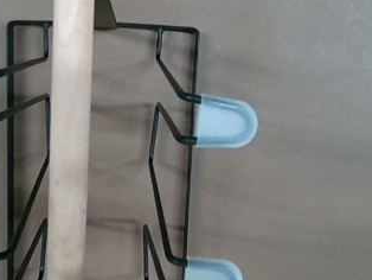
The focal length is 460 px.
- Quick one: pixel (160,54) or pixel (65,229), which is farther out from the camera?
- pixel (160,54)
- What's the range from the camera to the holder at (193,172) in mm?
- approximately 338 mm
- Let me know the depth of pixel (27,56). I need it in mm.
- approximately 312 mm
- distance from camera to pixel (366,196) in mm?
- approximately 356 mm
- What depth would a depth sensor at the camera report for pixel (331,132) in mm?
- approximately 345 mm
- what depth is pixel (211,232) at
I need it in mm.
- approximately 347 mm
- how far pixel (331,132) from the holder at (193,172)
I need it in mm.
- approximately 104 mm
